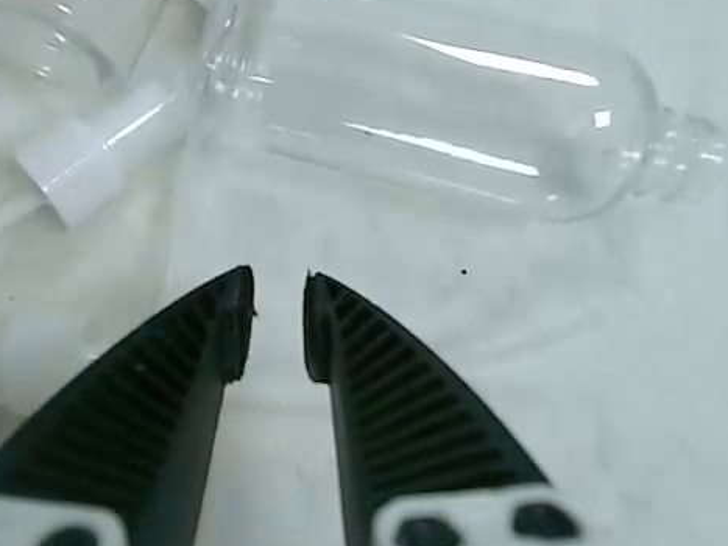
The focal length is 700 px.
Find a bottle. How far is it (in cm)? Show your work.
Position in the image: (493, 113)
Edges: (202, 44), (712, 166)
Span in pixels = √((712 - 202)² + (166 - 44)²) = 524 px
Actual span ≈ 14.2 cm
Distance = focal length · actual span / span in pixels = 700 · 14.2 / 524 = 19.0 cm
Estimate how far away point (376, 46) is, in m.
0.201
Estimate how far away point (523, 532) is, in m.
0.071
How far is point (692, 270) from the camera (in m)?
0.181
